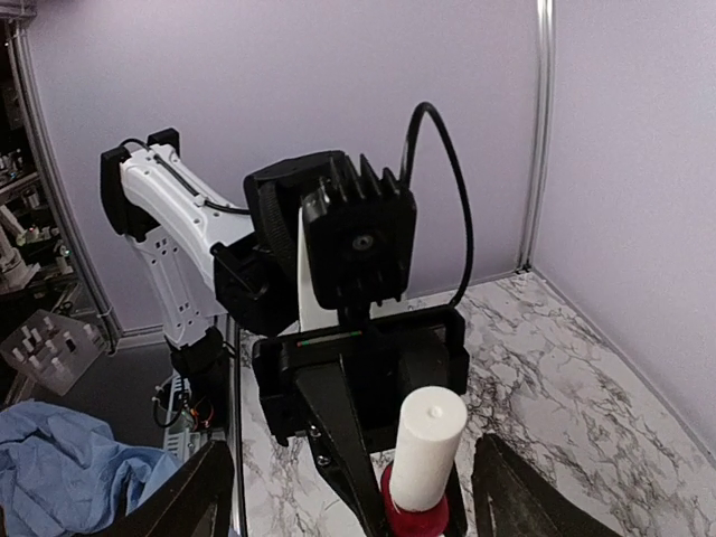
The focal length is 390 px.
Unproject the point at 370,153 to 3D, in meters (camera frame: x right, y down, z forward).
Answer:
(0.044, -0.218, 0.737)

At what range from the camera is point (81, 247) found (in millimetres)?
665

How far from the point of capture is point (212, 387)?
0.622 metres

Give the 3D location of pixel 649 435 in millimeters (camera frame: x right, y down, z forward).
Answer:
(492, 278, 453)

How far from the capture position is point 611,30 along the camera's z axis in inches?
19.86

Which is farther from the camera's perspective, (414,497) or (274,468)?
(274,468)

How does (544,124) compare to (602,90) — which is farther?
(544,124)

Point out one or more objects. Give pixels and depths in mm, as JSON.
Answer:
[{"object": "red bottle", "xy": [416, 517], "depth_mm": 99}, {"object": "cap", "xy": [426, 445], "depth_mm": 77}]

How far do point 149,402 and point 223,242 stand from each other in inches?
18.98

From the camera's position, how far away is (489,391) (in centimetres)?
59.7

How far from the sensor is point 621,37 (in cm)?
48.9

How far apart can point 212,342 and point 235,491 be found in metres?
0.231

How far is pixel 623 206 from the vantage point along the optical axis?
0.596 metres

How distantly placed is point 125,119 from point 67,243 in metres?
0.282

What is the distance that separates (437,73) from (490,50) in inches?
5.35

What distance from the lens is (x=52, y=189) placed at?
1.923 feet

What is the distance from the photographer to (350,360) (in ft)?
0.524

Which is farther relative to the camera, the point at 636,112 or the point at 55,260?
the point at 55,260
